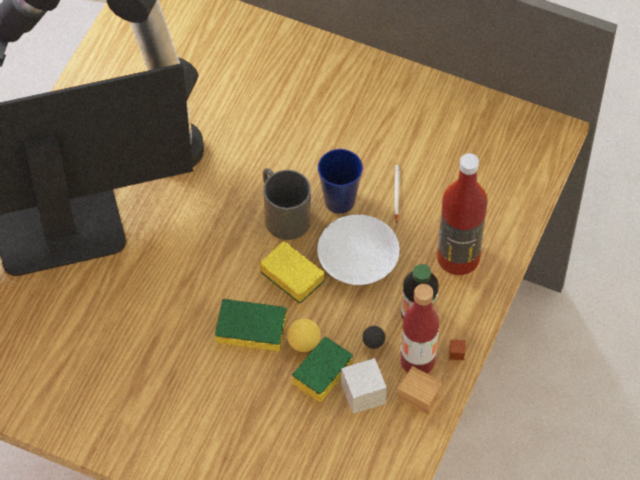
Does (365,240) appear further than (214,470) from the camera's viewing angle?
Yes

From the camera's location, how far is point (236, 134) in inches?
144.24

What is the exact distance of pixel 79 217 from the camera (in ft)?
11.671

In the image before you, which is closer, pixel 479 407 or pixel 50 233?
pixel 50 233

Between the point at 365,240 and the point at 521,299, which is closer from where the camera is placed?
the point at 365,240

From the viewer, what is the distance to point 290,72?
3.737 meters

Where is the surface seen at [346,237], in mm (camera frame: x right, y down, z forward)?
(47, -4, 3539)

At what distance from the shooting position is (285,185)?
11.611 feet

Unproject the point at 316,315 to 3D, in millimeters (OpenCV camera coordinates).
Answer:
(-6, 131, 3464)

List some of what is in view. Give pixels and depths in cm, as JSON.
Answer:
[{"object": "ball", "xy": [373, 337], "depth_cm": 339.9}, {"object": "monitor", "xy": [85, 164], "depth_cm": 341.7}]

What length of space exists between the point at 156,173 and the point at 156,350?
31.3cm

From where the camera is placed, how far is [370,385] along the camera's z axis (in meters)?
3.326

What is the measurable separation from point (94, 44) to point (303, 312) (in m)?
0.702

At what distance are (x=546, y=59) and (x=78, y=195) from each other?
0.865 m

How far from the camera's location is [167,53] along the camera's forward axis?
11.065ft

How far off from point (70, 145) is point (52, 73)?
1172mm

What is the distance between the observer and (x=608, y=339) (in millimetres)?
4140

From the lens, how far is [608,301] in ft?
13.739
